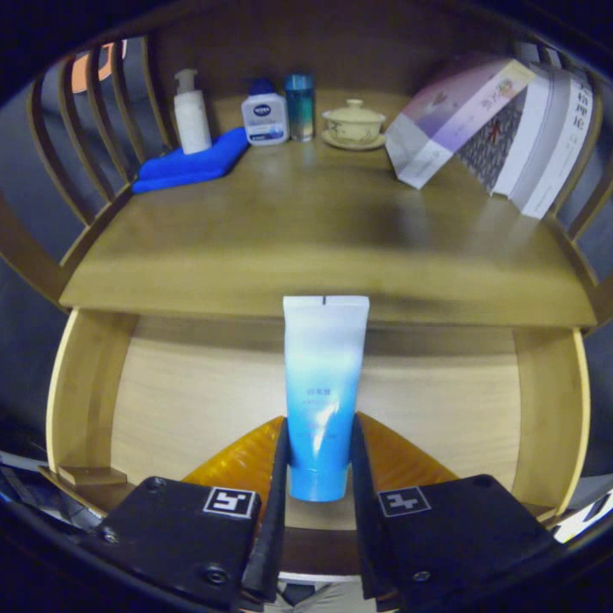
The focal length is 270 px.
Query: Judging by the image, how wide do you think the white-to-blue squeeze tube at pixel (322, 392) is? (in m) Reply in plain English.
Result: The breadth of the white-to-blue squeeze tube at pixel (322, 392) is about 0.032 m.
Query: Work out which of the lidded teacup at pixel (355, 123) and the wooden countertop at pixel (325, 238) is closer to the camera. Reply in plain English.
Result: Weighing the lidded teacup at pixel (355, 123) against the wooden countertop at pixel (325, 238) for camera distance, the nearer is the wooden countertop.
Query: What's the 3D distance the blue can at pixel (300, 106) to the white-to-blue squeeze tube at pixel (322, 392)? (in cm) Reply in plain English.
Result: distance from the blue can at pixel (300, 106) to the white-to-blue squeeze tube at pixel (322, 392) is roughly 39.5 cm
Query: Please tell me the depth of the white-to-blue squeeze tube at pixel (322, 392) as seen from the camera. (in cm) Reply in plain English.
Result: From the viewpoint of this photo, the white-to-blue squeeze tube at pixel (322, 392) is 11.6 cm away.
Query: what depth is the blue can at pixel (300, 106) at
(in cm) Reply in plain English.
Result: The camera sees the blue can at pixel (300, 106) at a depth of 27.0 cm.
